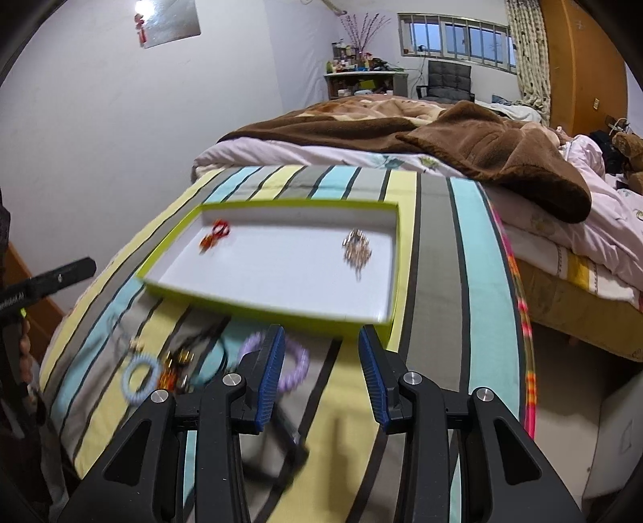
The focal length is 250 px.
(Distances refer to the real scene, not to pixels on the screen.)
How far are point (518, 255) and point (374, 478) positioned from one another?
1.597ft

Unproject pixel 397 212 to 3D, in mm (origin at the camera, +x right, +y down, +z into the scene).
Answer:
(82, -61, 247)

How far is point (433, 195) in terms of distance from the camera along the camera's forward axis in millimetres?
318

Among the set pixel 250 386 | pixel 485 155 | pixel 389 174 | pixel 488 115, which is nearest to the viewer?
pixel 250 386

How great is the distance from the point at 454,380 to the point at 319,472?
112 millimetres

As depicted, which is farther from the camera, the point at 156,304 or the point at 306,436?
the point at 156,304

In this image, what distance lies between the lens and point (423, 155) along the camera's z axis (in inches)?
20.12

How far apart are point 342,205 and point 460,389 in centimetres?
22.0

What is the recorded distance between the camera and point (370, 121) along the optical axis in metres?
0.672

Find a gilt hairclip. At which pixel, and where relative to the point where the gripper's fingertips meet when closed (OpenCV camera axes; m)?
(357, 250), offset (0.037, -0.057, 0.123)

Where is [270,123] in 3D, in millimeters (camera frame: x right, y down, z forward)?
(-176, -522, 759)

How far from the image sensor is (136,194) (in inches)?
39.68

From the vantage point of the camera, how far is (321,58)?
69.35 inches

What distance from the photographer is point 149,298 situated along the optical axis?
248mm

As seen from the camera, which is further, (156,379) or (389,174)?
(389,174)

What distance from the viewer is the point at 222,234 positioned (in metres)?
0.306

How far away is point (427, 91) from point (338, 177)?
2317mm

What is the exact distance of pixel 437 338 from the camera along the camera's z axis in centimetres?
17.3
